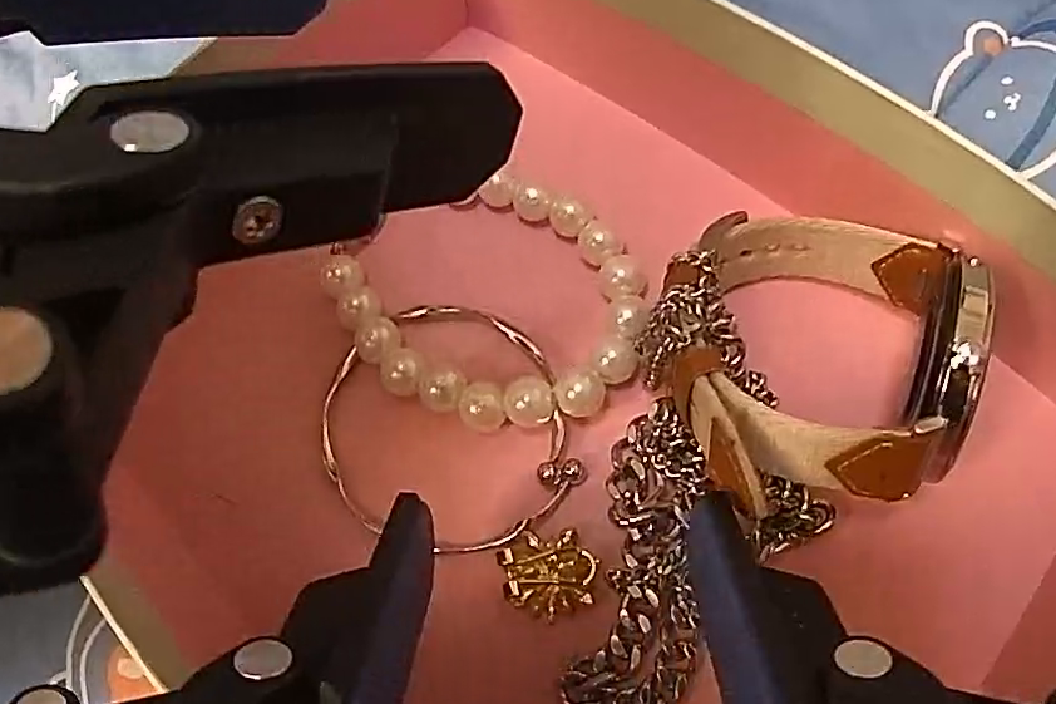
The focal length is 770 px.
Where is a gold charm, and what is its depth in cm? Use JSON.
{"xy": [548, 580], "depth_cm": 13.4}
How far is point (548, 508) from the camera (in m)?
0.14
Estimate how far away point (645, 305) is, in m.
0.15
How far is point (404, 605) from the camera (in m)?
0.09
